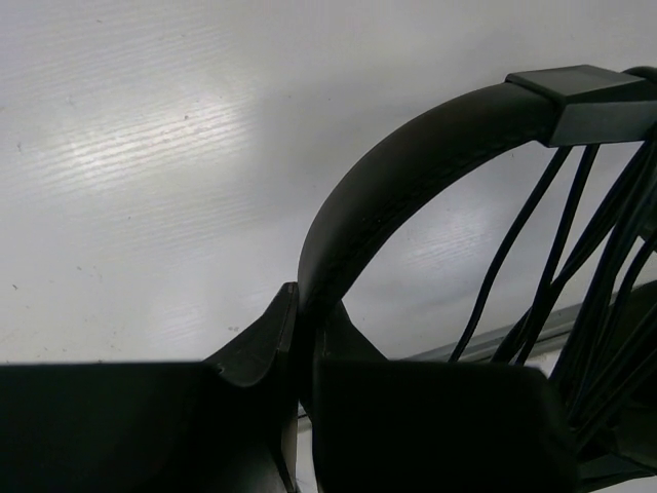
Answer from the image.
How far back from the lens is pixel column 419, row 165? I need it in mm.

Somewhere near 90 millimetres.

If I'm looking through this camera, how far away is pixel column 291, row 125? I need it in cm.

Pixel column 291, row 125 sits about 31.3 centimetres away.

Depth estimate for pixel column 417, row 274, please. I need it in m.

The camera is 0.370 metres from pixel column 417, row 274.

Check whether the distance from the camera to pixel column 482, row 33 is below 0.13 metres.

Nope

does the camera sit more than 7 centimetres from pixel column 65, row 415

Nope

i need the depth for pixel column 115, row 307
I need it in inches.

It's roughly 13.2 inches from the lens.

